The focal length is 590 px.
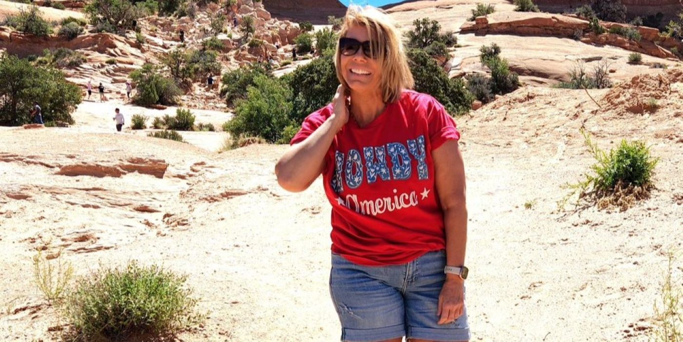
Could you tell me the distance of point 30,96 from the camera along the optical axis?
21.7m

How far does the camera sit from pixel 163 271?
5.57 m

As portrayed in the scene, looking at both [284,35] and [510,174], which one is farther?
[284,35]

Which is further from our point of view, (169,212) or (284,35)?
(284,35)

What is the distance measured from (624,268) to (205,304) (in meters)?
3.38

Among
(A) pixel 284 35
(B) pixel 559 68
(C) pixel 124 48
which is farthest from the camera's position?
(A) pixel 284 35

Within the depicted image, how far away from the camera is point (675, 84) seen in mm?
10062

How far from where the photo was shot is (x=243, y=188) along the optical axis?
991cm

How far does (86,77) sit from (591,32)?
31.5 meters

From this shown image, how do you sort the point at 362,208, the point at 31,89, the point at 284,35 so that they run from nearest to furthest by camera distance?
the point at 362,208 < the point at 31,89 < the point at 284,35

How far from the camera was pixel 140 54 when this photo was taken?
38719 mm

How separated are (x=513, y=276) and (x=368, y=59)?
388 cm

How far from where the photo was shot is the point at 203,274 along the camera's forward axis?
5625 mm

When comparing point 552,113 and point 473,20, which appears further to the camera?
point 473,20

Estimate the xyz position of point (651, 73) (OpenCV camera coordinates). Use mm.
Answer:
(5864, -1850, 11250)

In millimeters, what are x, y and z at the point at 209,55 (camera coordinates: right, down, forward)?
(-8712, -7557, 39125)

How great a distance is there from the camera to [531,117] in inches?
459

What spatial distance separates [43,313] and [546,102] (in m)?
10.2

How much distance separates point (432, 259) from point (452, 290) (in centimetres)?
13

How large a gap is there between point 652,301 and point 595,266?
103cm

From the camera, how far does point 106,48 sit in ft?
123

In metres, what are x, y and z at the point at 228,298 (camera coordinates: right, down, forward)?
(-0.95, 1.07, 5.02)

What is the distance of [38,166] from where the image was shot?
9852mm
